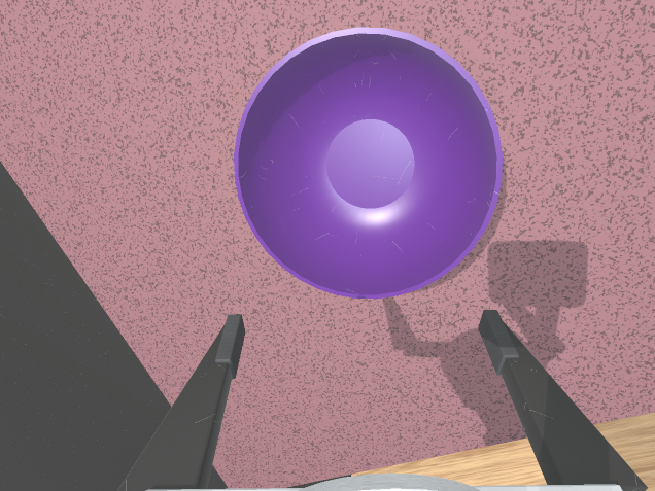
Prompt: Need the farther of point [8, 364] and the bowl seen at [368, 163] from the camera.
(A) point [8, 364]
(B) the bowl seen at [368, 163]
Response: (A)

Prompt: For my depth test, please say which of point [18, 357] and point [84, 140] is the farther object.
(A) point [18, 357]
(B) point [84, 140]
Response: (A)

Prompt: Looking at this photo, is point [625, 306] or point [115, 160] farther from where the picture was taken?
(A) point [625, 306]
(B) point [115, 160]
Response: (B)

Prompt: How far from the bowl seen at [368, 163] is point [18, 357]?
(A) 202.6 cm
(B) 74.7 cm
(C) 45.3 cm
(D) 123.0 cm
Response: (A)

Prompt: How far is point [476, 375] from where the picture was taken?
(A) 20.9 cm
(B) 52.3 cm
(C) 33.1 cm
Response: (C)

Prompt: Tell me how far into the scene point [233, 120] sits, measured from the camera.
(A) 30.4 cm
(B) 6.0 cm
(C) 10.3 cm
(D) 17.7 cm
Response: (A)

